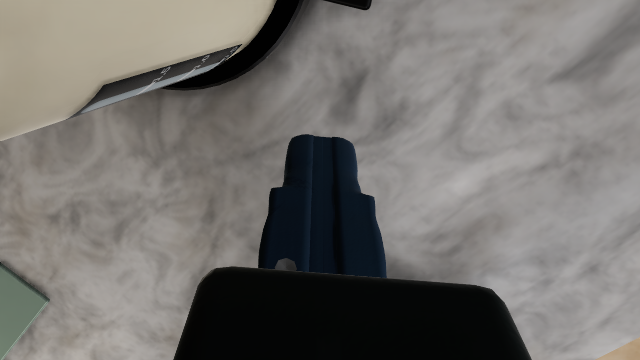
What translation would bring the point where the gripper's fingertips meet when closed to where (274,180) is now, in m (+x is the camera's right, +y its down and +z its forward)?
(-0.032, 0.008, 0.186)

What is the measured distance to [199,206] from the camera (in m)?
0.377

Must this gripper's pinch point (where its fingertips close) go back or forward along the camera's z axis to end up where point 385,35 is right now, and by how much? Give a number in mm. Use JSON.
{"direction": "forward", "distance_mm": 126}

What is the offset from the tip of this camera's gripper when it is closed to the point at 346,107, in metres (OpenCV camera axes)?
(0.017, -0.039, 0.151)

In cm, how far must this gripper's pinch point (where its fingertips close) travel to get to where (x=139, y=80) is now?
7.6

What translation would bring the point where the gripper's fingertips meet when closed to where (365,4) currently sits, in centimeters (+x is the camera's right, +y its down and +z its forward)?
(2.3, -8.1, 8.2)

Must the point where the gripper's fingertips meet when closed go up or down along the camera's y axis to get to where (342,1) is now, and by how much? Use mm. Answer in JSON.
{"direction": "up", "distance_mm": 83}

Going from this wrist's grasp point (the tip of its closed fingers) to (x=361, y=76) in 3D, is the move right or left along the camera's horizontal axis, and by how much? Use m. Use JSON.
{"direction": "right", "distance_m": 0.026}

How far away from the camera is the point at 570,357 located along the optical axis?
1.221ft

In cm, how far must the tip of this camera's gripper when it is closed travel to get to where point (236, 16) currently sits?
9.7

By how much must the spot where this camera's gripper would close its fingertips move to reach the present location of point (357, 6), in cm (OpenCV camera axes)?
(1.9, -8.0, 8.3)

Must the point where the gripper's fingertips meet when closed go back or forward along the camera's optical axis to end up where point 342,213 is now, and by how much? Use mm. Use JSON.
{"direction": "back", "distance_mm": 47}

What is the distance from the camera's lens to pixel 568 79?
0.286 meters

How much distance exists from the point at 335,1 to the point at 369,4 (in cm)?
1.7

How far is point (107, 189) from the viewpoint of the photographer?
15.26 inches

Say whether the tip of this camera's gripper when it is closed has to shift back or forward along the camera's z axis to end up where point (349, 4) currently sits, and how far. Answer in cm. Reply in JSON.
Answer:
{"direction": "forward", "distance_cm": 8.4}

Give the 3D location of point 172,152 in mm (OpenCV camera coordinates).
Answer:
(-107, -20, 361)

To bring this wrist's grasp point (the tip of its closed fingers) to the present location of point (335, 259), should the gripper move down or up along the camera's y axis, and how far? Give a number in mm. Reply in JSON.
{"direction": "down", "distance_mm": 24}
